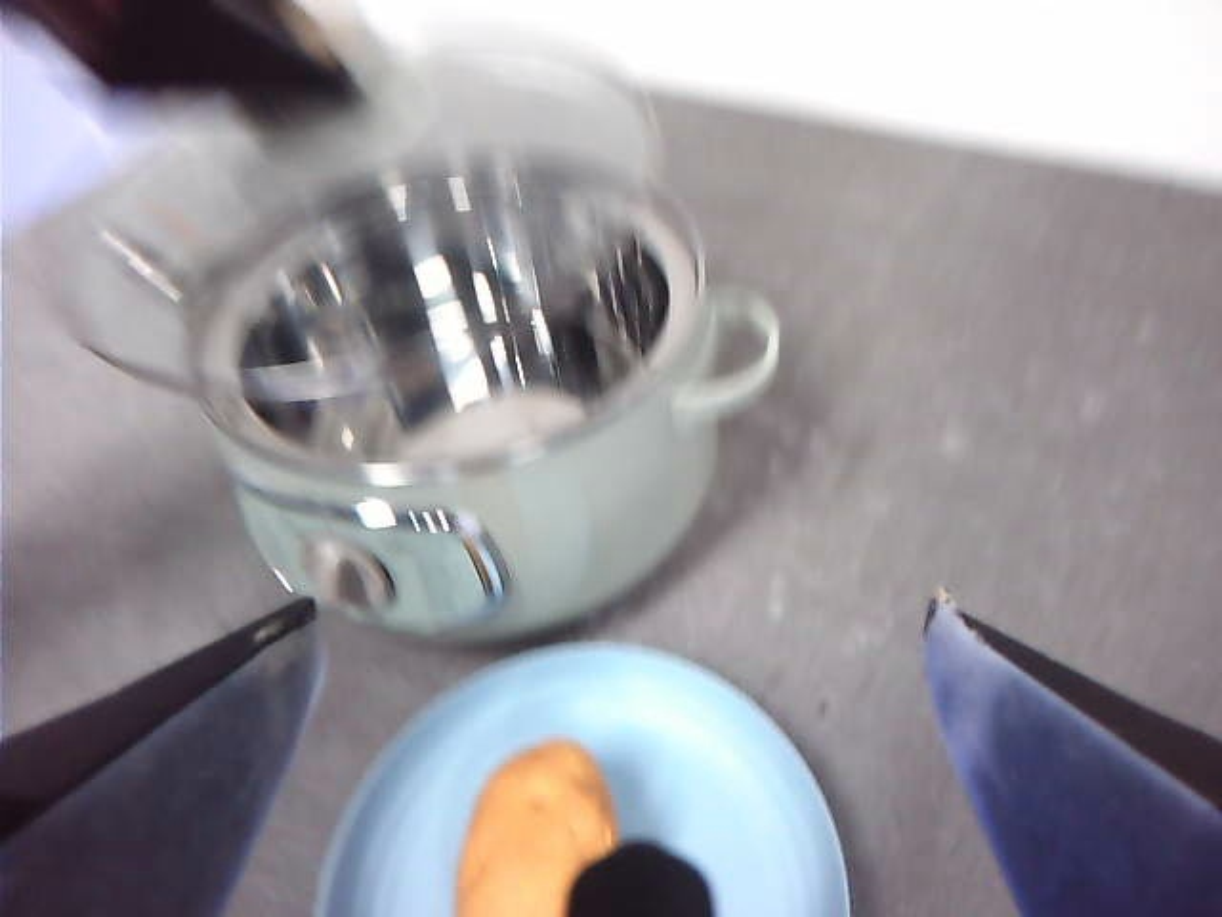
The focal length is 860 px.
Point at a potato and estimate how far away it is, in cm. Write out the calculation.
Position in the image: (545, 810)
Edges: (470, 828), (615, 828)
Apparent size = 615 − 470 = 145 px
True size ≈ 5.3 cm
Distance from the camera = focal length × true size / apparent size = 860 × 5.3 / 145 = 31.4 cm
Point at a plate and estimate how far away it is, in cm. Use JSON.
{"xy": [711, 784], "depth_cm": 36.7}
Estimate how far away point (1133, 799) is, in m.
0.088
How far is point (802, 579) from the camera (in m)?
0.441
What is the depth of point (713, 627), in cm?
42.6
